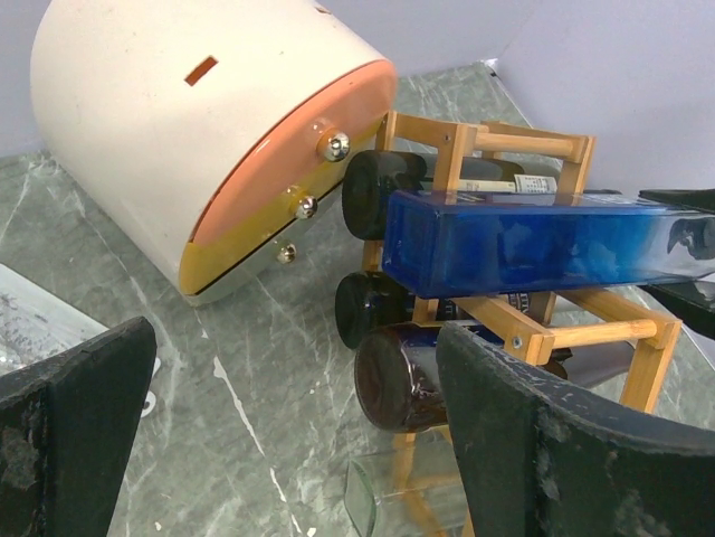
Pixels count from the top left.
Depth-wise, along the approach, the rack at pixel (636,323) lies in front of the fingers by 0.092m.
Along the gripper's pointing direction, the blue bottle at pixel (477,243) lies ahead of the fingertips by 0.119m.
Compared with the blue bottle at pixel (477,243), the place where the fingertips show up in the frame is lower.
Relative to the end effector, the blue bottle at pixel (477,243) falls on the right.
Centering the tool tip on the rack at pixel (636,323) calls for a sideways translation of 0.216m to the right.
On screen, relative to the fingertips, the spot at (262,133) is higher.
